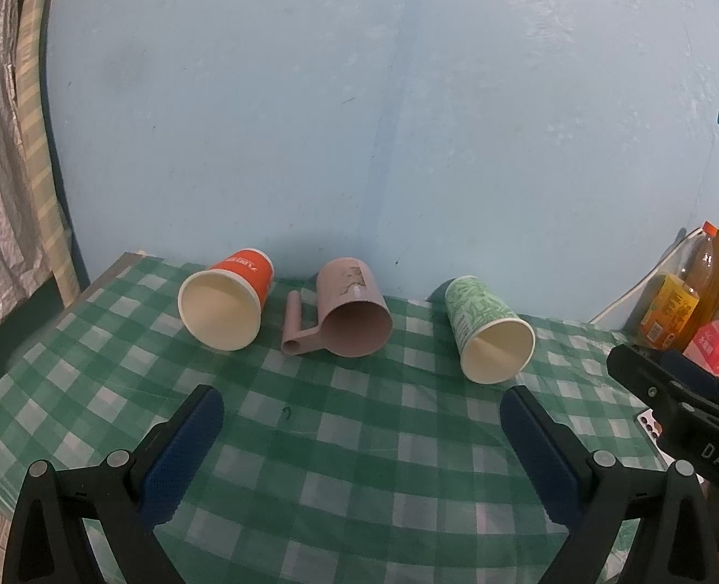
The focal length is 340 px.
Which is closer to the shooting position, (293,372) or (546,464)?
(546,464)

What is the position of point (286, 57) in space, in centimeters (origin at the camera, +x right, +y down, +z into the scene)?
(-8.0, -25.9, 29.8)

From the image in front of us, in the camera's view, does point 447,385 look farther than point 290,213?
No

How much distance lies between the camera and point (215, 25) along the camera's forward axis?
26.8 centimetres

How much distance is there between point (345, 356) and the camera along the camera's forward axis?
0.344m

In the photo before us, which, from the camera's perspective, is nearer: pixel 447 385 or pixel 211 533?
pixel 211 533

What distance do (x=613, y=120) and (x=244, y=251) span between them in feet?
1.657

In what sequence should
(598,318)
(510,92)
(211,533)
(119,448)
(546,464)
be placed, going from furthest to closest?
1. (598,318)
2. (510,92)
3. (119,448)
4. (211,533)
5. (546,464)

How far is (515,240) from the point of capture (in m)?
0.412

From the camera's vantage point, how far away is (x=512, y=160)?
35.5 centimetres

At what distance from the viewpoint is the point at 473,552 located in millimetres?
185

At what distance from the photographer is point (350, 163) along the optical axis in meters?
0.367

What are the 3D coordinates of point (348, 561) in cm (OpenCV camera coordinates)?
(-0.8, 18.3, 17.3)

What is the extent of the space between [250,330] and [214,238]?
0.183 m

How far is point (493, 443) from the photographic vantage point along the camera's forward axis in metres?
0.277

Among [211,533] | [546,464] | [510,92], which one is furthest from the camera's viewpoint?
[510,92]

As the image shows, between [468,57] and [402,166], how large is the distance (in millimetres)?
155

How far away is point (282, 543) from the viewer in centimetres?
17.6

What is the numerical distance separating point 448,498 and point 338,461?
3.73 inches

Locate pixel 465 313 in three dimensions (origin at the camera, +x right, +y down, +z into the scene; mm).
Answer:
(116, 24, 353)

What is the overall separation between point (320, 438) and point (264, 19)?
431 millimetres

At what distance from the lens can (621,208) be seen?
37.3 cm

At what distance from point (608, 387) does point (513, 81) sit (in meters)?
0.419
